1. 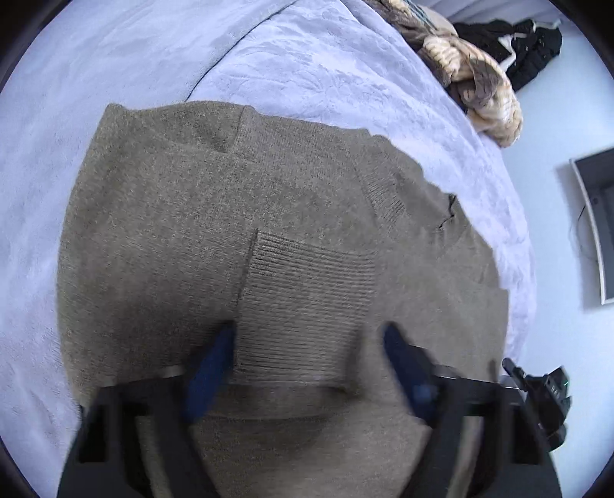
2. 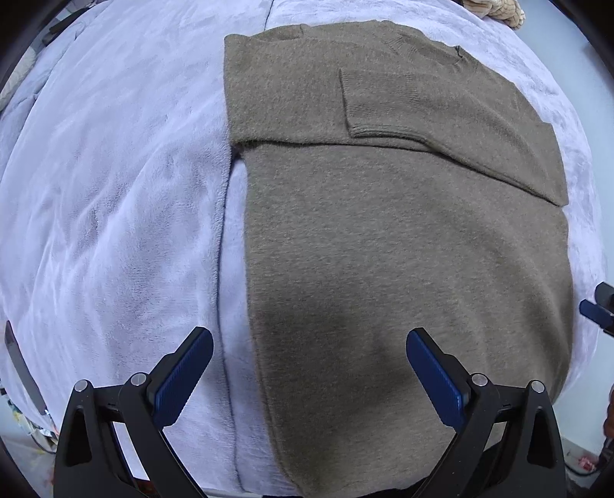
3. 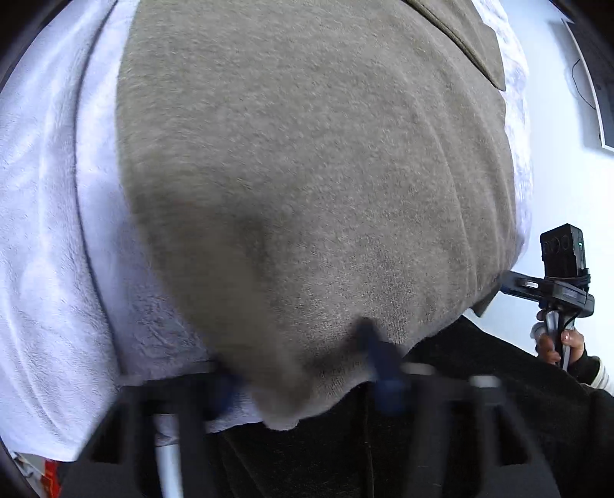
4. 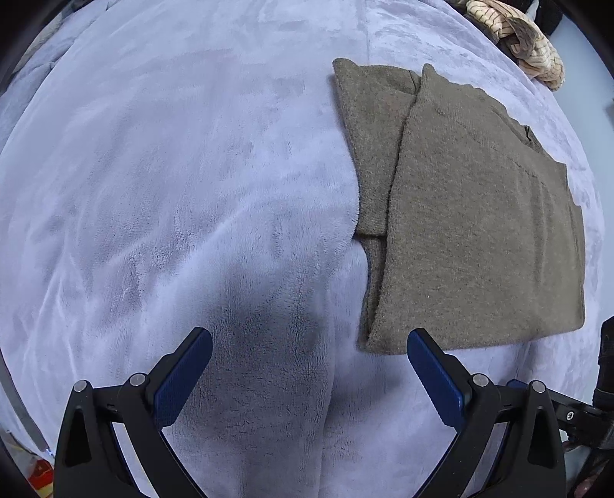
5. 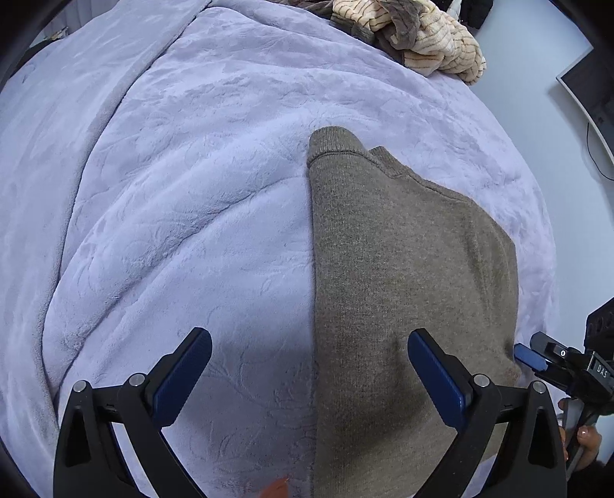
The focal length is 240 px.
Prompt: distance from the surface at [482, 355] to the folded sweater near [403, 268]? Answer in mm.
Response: About 111 millimeters.

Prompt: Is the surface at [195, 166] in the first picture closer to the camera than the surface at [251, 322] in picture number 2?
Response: Yes.

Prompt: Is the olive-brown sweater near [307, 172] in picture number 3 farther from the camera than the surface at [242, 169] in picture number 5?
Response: No.

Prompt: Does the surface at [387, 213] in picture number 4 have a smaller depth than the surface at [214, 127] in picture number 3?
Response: No.

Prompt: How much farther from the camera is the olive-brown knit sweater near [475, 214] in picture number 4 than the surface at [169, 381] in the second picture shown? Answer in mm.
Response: 98 millimeters.

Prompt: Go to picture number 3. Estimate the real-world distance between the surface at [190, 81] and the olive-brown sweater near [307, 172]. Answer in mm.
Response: About 63 millimeters.

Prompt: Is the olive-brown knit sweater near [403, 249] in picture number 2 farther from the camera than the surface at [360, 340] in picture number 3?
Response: Yes.

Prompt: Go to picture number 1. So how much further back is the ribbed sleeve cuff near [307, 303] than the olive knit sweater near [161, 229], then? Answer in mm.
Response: About 27 millimeters.

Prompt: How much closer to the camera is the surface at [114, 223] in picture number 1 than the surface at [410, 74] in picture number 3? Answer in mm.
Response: 22 millimeters.

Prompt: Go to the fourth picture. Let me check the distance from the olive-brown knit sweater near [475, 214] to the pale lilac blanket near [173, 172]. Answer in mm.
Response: About 240 millimeters.

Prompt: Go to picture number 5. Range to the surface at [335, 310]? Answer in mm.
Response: About 131 millimeters.

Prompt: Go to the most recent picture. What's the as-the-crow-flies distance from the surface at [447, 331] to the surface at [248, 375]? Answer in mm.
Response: About 137 millimeters.

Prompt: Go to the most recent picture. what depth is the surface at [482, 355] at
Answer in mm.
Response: About 143 millimeters.

